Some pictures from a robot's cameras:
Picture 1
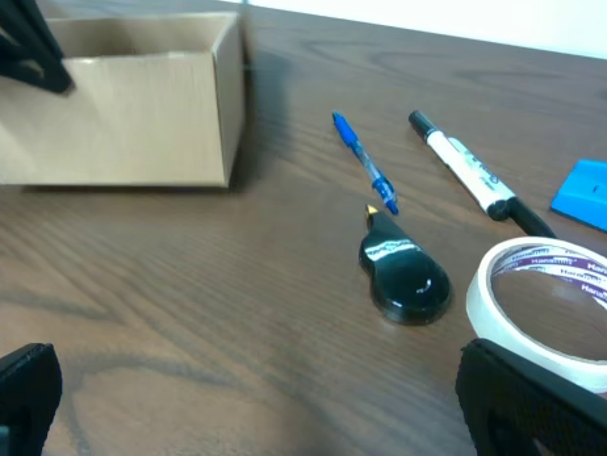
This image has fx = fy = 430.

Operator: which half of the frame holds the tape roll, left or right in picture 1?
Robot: right
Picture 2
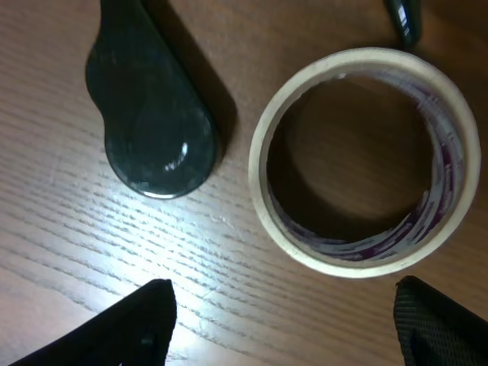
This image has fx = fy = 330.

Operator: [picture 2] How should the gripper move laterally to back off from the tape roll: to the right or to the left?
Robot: left
